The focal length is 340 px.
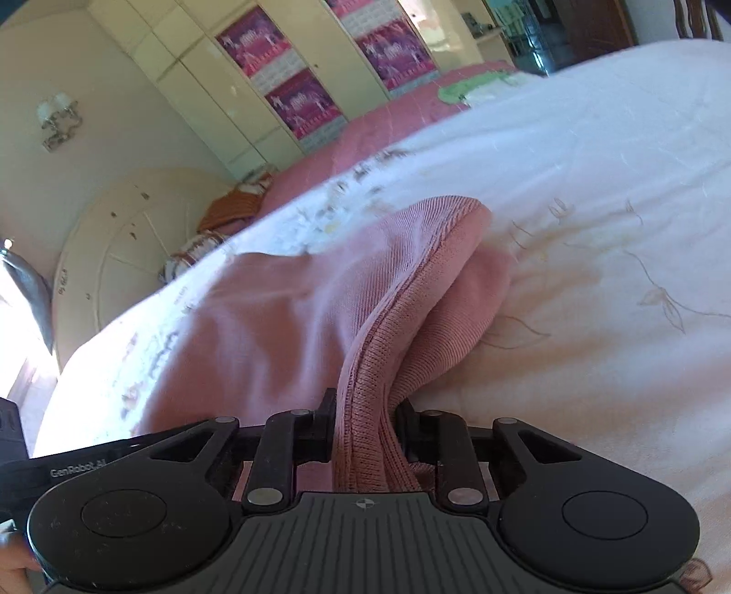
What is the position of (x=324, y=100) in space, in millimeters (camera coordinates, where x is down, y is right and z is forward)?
(-1519, -292, 2064)

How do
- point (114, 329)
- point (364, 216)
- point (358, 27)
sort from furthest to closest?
point (358, 27) → point (114, 329) → point (364, 216)

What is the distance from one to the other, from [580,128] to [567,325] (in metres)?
0.226

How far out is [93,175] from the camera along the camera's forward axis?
1273mm

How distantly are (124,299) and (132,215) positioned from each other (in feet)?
1.607

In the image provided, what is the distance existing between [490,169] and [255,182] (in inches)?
76.07

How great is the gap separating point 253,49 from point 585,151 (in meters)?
2.461

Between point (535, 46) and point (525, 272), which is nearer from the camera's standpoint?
point (525, 272)

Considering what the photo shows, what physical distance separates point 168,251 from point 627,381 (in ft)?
6.428

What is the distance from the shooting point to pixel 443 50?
69.78 inches

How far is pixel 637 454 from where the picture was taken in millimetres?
104

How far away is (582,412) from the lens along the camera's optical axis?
131mm

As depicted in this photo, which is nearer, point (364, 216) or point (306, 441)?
point (306, 441)

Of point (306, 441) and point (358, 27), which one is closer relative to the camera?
point (306, 441)

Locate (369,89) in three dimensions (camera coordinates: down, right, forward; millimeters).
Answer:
(-1567, 24, 2001)

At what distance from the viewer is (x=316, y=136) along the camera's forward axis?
7.405 feet

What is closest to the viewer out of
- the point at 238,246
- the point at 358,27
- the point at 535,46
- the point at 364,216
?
the point at 364,216

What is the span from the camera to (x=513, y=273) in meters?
0.201

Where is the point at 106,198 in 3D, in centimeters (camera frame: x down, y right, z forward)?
(-59.9, -132.8, 129.7)

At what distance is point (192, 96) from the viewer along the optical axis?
1918mm

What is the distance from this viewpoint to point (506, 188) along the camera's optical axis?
0.833 ft

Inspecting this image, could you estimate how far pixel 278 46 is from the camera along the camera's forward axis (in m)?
1.733

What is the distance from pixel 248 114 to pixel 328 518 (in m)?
2.689
